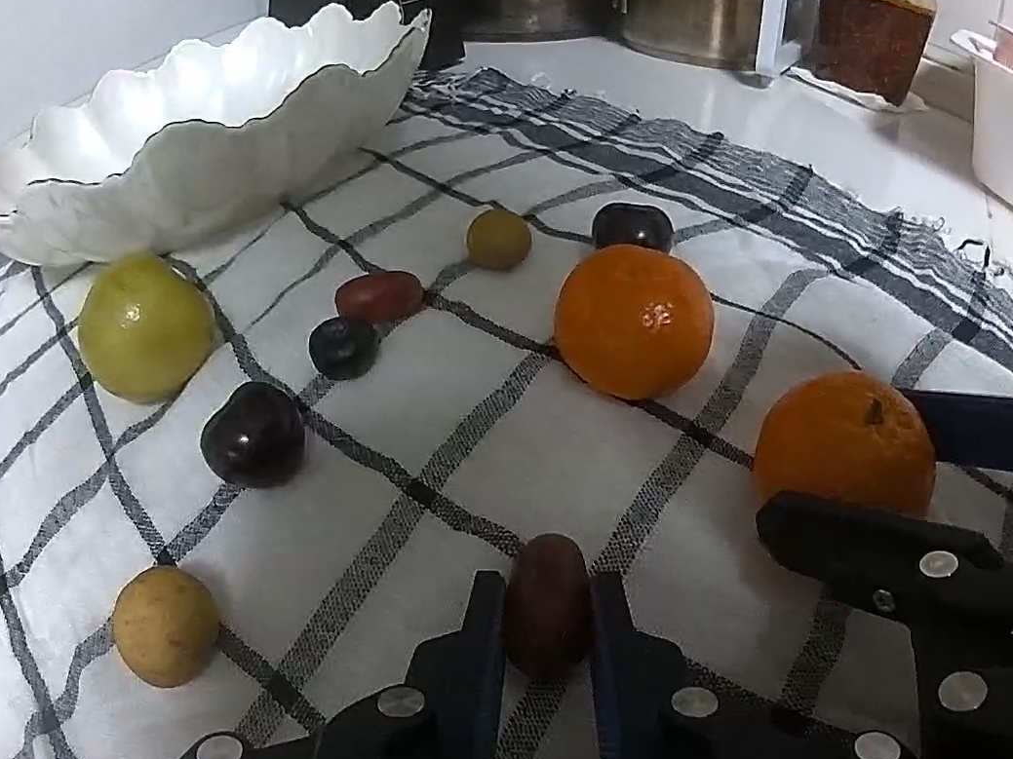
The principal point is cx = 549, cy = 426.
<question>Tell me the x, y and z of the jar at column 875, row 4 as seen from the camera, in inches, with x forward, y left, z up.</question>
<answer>[12.9, -10.2, 13.4]</answer>
